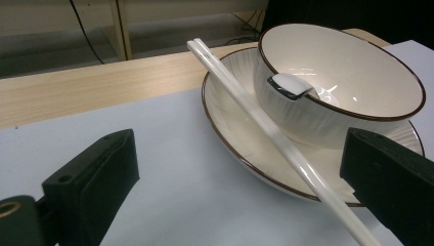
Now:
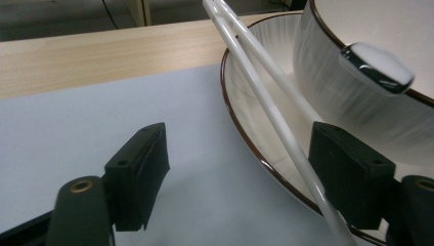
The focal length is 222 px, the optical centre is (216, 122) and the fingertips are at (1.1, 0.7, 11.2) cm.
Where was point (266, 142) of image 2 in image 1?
[240, 145]
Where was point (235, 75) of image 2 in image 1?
[213, 95]
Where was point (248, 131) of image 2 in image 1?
[225, 136]
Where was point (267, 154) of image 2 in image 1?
[241, 151]
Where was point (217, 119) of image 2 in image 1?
[200, 130]
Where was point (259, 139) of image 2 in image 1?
[233, 141]
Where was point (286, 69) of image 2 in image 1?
[249, 90]
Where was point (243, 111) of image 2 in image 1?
[220, 122]
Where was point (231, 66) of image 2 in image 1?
[209, 88]
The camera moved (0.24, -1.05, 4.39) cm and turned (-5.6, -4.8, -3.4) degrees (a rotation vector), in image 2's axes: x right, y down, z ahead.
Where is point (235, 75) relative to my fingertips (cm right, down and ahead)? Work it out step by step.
Match in image 1: (213, 95)
Lens distortion: small
Without the rotation = (213, 95) rotated by (5.6, 4.8, 3.4) degrees = (234, 73)
Disparity in y = 73 - 75 = -2 px, too small to triangulate
Depth: about 14.1 cm
Right of the camera = (x - centre x) * depth / focal length = (235 - 216) * 14.1 / 222 = 1.2 cm
Down from the camera = (y - centre y) * depth / focal length = (75 - 122) * 14.1 / 222 = -3.0 cm
Offset = (right, down, depth) - fingertips = (1.2, -3.0, 14.1) - (1.1, 0.7, 11.2) = (0.1, -3.7, 2.9) cm
Would closing now pinch that exact spot? no
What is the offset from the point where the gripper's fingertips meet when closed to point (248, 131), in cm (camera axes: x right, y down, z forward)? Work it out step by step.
Match in image 1: (225, 136)
Lens distortion: small
Without the rotation = (225, 136) rotated by (5.6, 4.8, 3.4) degrees = (244, 115)
Disparity in y = 115 - 131 = -16 px
Pixels from centre = 115 - 122 = -7 px
Depth = (focal length * move down - pixels from centre * move ahead) / disparity = (222 * (-1.05) - (-7) * 4.39) / (-16) = (-233.1 - (-30.73)) / (-16) = -202.37 / (-16) = 12.6 cm
Right of the camera = (x - centre x) * depth / focal length = (248 - 216) * 12.6 / 222 = 1.8 cm
Down from the camera = (y - centre y) * depth / focal length = (131 - 122) * 12.6 / 222 = 0.5 cm
Offset = (right, down, depth) - fingertips = (1.8, 0.5, 12.6) - (1.1, 0.7, 11.2) = (0.7, -0.2, 1.4) cm
Would closing now pinch that exact spot? maybe
